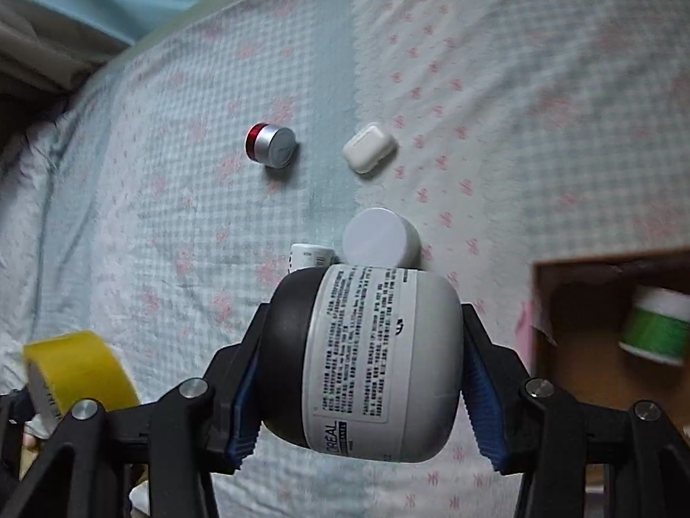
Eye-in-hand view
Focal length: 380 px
To reach the red-and-silver jar at (272, 146), the green jar at (657, 323) would have to move horizontally in the image, toward the left.
versus the green jar at (657, 323), the red-and-silver jar at (272, 146) in camera depth: farther
The translation of the white round jar at (381, 238) that puts it where the cardboard box at (569, 270) is, in camera coordinates, is 14cm to the right, 2cm down and 11cm back.
the white round jar at (381, 238) is the destination; in depth from the camera, the black lid goes farther
